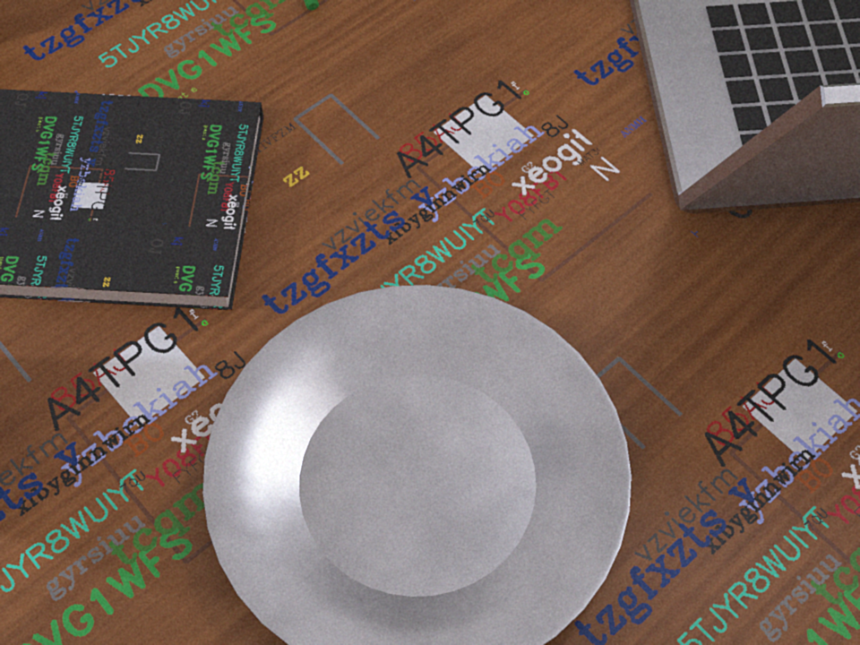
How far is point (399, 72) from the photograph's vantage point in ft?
2.298

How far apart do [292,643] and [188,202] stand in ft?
0.798

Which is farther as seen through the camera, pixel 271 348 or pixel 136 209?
pixel 136 209

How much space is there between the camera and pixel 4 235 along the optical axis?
628mm

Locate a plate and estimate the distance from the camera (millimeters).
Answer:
(417,475), 573 millimeters

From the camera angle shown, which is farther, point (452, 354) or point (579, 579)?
point (452, 354)

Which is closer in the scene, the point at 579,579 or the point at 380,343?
the point at 579,579

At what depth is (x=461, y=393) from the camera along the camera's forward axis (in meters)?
0.594

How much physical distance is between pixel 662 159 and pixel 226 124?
241 mm

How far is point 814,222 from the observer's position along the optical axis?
2.129ft

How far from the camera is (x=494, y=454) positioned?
0.578 metres

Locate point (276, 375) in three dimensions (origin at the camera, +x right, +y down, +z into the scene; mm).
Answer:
(-74, 26, 586)

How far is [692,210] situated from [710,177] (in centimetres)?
6.7

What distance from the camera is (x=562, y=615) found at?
52.4 centimetres

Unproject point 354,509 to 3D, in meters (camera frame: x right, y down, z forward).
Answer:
(-0.035, 0.087, 0.564)

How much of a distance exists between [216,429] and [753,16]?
1.289ft

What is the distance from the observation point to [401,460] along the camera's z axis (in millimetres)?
576

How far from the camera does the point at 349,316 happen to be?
0.600m
